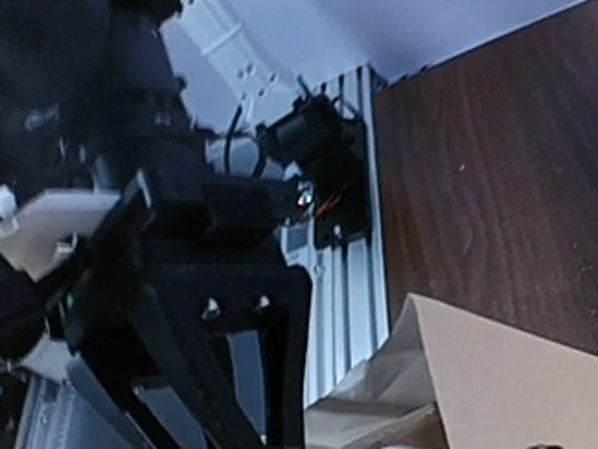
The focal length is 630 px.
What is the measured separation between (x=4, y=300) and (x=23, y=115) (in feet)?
0.278

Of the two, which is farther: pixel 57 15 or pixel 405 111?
pixel 405 111

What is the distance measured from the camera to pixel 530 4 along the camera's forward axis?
2.556 ft

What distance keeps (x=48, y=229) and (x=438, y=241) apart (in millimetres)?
485

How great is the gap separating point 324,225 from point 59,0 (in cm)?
53.5

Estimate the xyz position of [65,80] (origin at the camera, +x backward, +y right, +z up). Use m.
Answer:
(-0.212, -0.085, 0.049)

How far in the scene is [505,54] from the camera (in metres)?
0.732

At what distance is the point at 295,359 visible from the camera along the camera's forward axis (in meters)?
0.207

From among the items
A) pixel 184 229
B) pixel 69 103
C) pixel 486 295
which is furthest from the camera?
pixel 486 295

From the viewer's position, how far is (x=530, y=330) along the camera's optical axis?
50.4cm

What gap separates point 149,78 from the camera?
24.0cm

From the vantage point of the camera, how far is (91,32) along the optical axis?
8.29 inches

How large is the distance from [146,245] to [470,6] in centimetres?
73.2

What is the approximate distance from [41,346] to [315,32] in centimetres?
55.2

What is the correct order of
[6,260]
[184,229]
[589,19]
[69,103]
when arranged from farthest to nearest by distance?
[589,19] → [69,103] → [184,229] → [6,260]

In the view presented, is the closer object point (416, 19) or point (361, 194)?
point (361, 194)

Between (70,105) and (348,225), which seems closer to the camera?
(70,105)

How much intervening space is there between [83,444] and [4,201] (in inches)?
25.95

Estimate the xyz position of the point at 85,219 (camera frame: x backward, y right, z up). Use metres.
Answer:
(-0.194, -0.069, 0.000)

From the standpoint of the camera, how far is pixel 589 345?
0.463m

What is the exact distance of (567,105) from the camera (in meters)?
0.623

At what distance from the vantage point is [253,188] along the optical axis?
20.7 centimetres

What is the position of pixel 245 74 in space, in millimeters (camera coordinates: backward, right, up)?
(-596, -54, 144)
